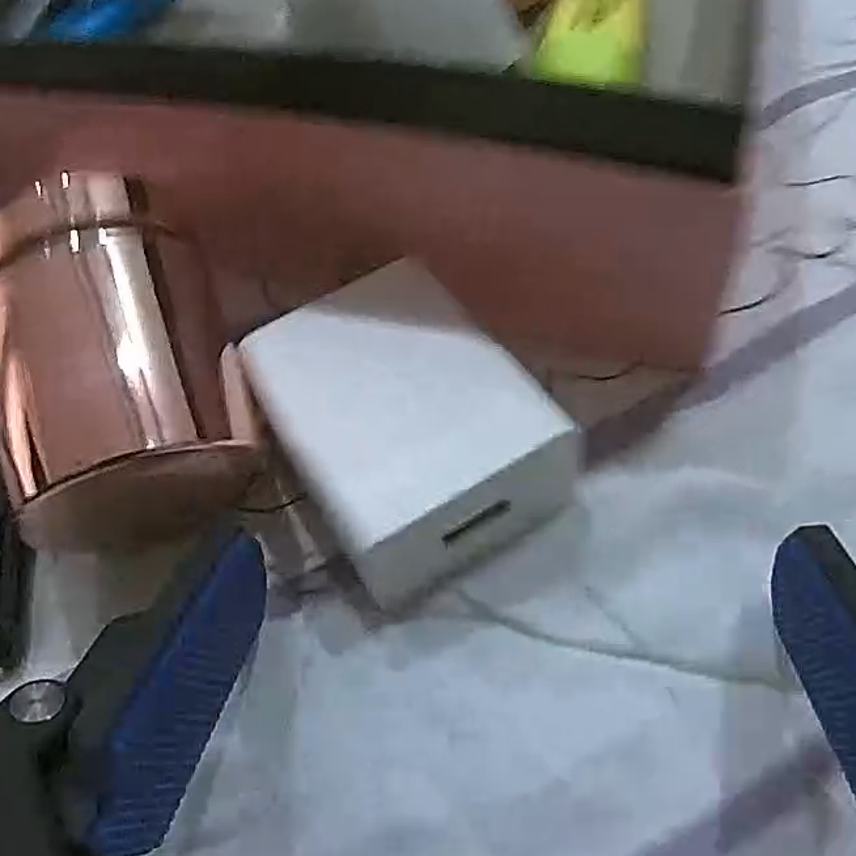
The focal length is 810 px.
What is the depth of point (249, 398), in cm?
12.5
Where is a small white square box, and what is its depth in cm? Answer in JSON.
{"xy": [433, 450], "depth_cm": 11.7}
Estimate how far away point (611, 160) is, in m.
0.12
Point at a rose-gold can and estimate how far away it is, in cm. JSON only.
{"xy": [127, 433], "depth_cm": 10.4}
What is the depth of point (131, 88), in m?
0.13
